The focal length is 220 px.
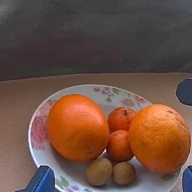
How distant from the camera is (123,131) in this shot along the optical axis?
238 mm

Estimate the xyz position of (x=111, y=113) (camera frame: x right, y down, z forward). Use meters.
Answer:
(0.019, 0.021, 0.274)

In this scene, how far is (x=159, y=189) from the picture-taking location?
20.0 cm

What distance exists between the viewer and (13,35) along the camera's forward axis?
0.250m

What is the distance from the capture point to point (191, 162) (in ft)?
0.862

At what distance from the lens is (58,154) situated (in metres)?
0.228

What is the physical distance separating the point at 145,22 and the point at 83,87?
13.8 cm

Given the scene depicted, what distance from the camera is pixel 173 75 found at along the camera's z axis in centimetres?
41.8

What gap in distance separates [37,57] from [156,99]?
0.199 meters

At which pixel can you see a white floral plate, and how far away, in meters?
(42,131), 0.237 meters

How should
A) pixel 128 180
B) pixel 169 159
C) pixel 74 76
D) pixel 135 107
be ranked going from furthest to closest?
pixel 74 76, pixel 135 107, pixel 128 180, pixel 169 159

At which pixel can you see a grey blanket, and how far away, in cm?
(37, 16), 24.9 cm

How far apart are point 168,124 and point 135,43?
0.188 meters

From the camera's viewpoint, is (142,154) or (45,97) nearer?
(142,154)

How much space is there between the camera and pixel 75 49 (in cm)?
31.0

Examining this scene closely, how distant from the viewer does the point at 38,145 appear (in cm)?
21.7

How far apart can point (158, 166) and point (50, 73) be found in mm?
209

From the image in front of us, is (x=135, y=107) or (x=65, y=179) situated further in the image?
(x=135, y=107)

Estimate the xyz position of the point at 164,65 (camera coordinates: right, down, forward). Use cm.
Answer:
(12.9, -5.9, 40.2)
